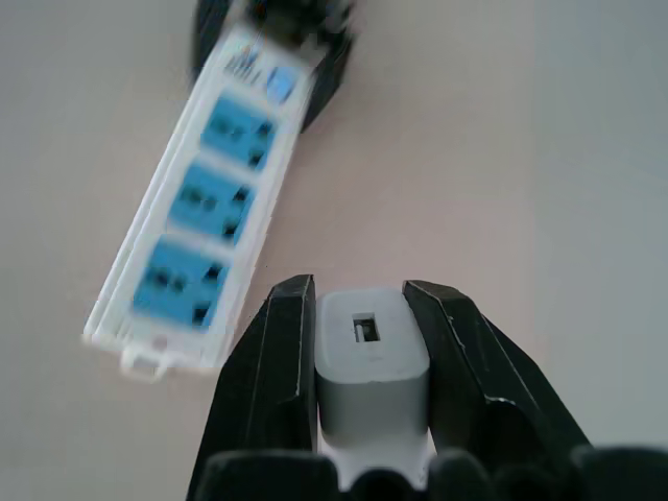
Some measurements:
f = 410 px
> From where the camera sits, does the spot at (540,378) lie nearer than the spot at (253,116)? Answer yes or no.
yes
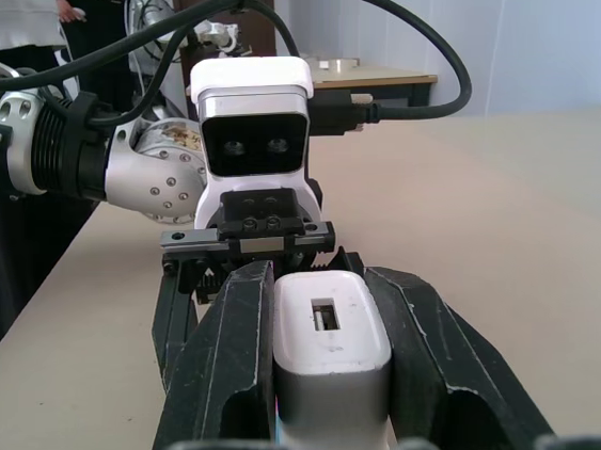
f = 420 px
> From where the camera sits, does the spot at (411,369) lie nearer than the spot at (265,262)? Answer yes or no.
yes
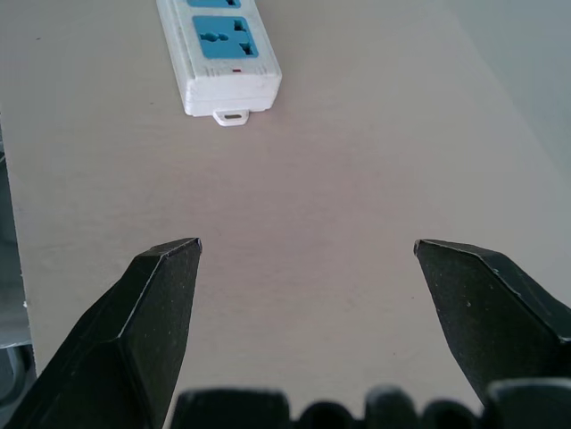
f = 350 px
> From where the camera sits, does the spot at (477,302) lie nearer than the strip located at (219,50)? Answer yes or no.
yes
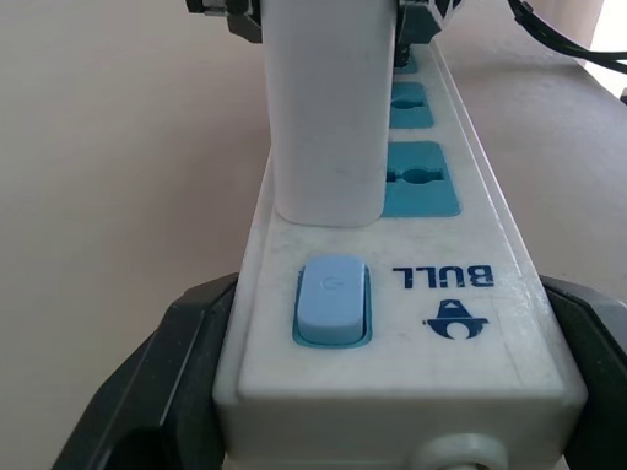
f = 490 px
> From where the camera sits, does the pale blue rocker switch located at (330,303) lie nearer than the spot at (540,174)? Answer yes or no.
yes
